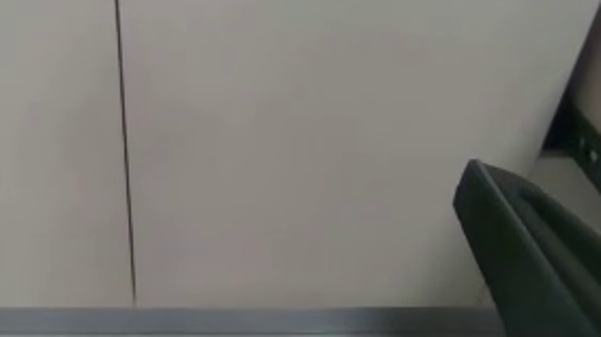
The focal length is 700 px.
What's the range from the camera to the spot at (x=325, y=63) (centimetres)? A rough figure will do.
About 64 cm.
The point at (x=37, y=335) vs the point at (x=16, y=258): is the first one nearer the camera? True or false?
False.
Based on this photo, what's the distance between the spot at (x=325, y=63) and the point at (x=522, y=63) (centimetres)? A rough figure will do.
About 17 cm.
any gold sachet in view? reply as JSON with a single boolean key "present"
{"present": false}
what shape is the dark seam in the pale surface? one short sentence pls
It's a thin, nearly straight line.
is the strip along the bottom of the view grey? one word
Yes
